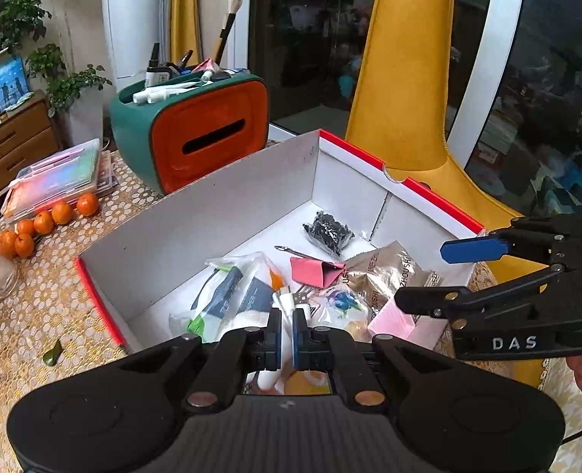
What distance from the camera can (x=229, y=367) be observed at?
0.07m

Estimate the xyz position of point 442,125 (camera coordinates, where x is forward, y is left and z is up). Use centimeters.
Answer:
(41.6, -26.2, 19.3)

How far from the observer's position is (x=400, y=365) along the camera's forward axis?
7.1 centimetres

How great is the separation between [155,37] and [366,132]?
126.9 centimetres

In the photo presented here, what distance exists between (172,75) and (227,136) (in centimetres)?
12.1

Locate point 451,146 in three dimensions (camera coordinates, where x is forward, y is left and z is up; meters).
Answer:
(0.807, -0.533, 0.303)

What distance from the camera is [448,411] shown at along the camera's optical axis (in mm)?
48

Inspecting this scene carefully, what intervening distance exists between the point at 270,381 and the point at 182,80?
1.243ft

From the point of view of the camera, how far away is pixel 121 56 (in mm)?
1027

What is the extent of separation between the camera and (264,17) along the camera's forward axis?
46.27 inches

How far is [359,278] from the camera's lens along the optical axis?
0.872ft

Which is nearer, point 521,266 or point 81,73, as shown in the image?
point 521,266

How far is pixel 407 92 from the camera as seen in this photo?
1.219ft

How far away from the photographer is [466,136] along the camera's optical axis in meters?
0.75

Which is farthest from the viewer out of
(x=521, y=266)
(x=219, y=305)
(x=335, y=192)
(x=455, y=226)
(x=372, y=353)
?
(x=521, y=266)

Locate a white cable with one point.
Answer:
[284,303]

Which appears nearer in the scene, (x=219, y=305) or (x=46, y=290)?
(x=219, y=305)

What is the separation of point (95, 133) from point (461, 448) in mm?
1703
